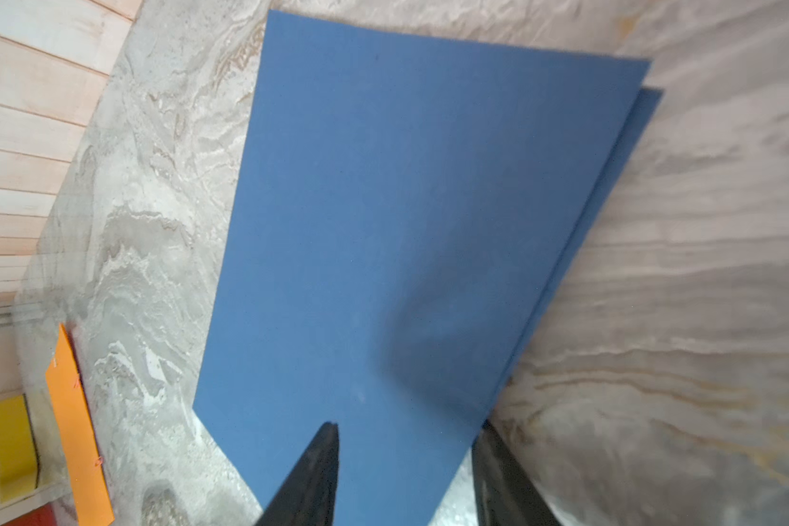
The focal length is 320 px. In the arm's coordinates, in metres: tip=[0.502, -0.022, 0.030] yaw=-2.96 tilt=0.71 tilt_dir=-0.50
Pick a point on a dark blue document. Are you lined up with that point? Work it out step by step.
Dark blue document: pixel (415, 224)
Spot straight below the gripper: (431, 421)
Gap right in the image: about -0.006 m
Gap up in the image: about 0.060 m
Image right, in the arm's axes = (cos(yaw), sin(yaw)) = (cos(-2.96), sin(-2.96)) = (-0.984, -0.181)
Image up, in the arm's axes = (-sin(yaw), cos(yaw)) = (0.181, -0.984)
Move = gap right * image right + gap up * image up = -0.006 * (-0.984, -0.181) + 0.060 * (0.181, -0.984) = (0.017, -0.058) m
Target = tip + move = (0.502, -0.022) + (0.017, -0.058) = (0.519, -0.080) m
Distance to move = sqrt(0.017^2 + (-0.058)^2) = 0.060 m
Lined up (within 0.02 m)? 0.060 >= 0.02, so no
